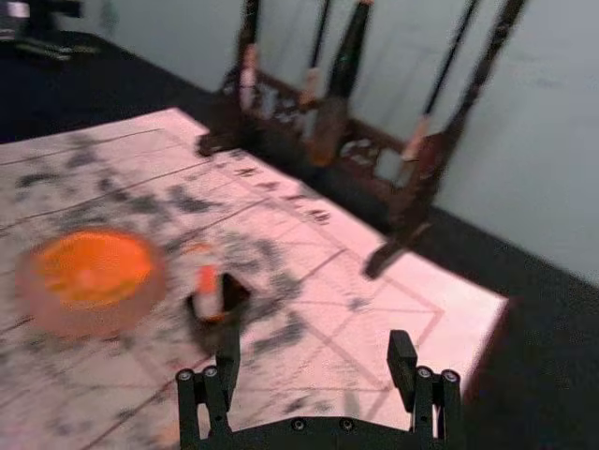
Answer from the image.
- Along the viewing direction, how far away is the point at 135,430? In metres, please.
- 0.200 metres
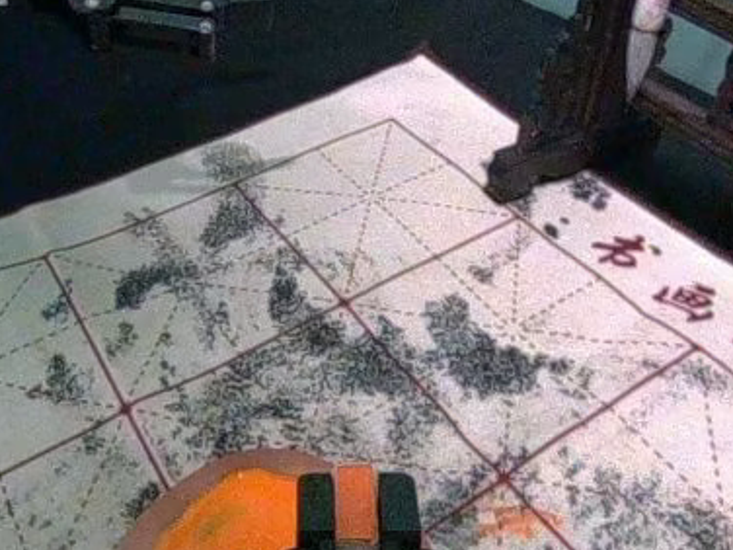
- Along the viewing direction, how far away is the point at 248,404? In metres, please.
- 0.288 metres
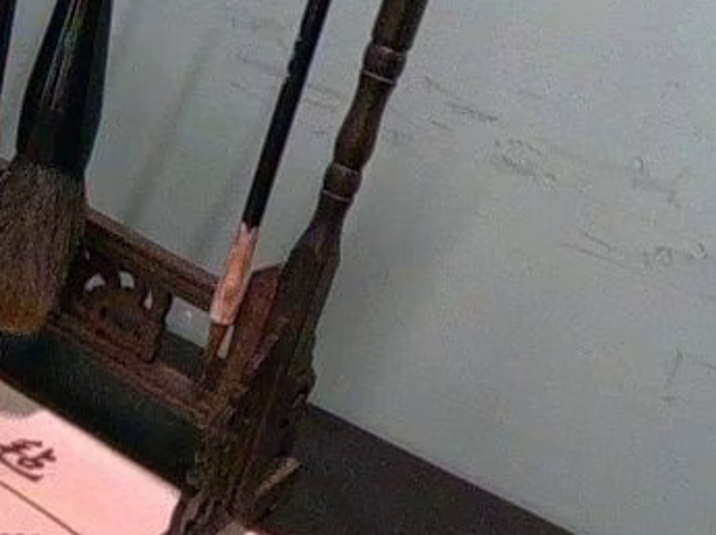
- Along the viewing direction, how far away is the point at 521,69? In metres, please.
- 0.380 metres
